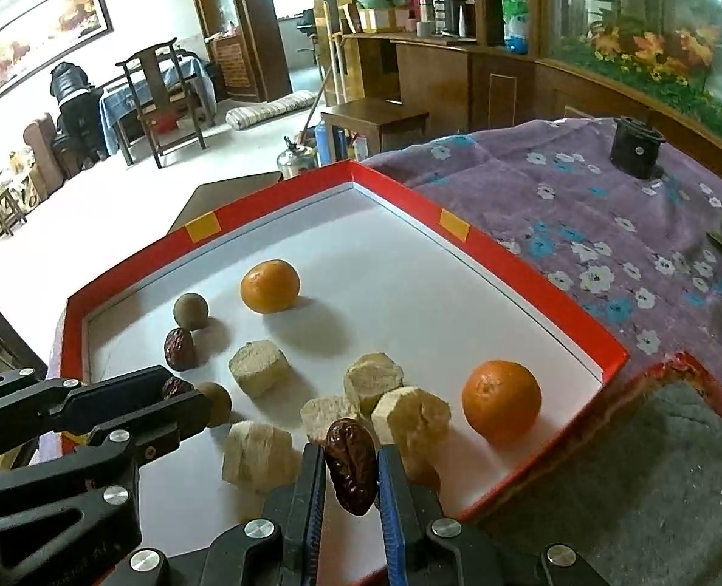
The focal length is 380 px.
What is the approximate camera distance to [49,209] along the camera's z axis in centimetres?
257.4

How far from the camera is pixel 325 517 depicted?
0.428ft

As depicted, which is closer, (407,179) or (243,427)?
(243,427)

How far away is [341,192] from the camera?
0.31 metres

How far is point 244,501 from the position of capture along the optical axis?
13.6 centimetres

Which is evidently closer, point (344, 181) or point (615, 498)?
point (615, 498)

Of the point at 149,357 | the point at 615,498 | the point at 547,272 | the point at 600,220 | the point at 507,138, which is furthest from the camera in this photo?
the point at 507,138

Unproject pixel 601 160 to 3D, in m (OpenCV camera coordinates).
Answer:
(0.288, -0.175, 0.368)

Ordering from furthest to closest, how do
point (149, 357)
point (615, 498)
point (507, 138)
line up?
1. point (507, 138)
2. point (149, 357)
3. point (615, 498)

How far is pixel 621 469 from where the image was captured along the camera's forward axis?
0.13 meters

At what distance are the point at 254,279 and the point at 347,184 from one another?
15.3 centimetres

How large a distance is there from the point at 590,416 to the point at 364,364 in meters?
0.12

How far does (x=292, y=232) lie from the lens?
0.28m

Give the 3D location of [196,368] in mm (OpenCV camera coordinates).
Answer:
(-91, 40, 191)

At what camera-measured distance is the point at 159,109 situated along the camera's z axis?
2.25 metres

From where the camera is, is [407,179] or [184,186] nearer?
[407,179]

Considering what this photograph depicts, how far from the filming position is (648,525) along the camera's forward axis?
108mm

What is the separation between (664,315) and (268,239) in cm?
28.7

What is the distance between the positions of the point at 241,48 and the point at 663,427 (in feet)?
13.30

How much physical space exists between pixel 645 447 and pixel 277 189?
302 millimetres

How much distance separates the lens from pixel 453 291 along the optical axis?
21.8cm

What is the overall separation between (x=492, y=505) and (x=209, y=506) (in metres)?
0.12

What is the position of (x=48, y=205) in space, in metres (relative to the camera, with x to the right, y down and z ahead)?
(-3.015, -1.051, 2.683)
